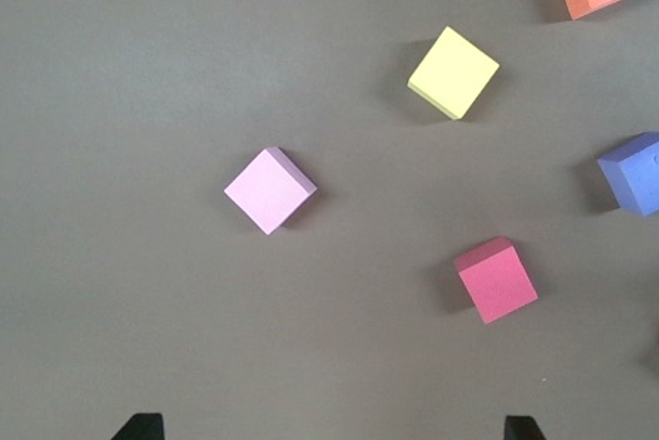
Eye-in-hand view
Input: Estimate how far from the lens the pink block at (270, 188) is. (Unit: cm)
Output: Around 56.5cm.
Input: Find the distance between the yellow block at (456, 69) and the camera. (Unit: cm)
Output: Around 53.1cm.
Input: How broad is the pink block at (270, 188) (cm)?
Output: Around 6.6cm.
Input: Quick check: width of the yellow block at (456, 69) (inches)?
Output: Around 2.3in.
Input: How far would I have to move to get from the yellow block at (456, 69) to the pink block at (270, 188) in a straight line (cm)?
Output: Around 21.0cm.
